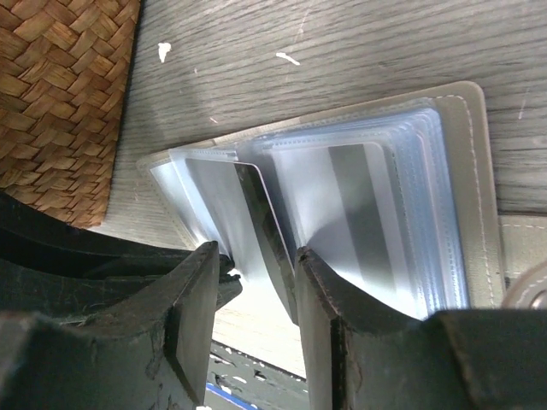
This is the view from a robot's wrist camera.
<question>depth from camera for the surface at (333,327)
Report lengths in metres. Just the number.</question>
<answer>0.070</answer>
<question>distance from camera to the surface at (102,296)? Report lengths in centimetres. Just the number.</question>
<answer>14.1</answer>
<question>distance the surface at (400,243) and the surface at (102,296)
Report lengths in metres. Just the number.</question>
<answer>0.113</answer>
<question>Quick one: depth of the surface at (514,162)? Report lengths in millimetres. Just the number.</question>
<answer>103</answer>
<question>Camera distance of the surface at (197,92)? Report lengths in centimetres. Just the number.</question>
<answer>16.2</answer>
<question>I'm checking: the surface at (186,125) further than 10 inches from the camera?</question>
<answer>No</answer>
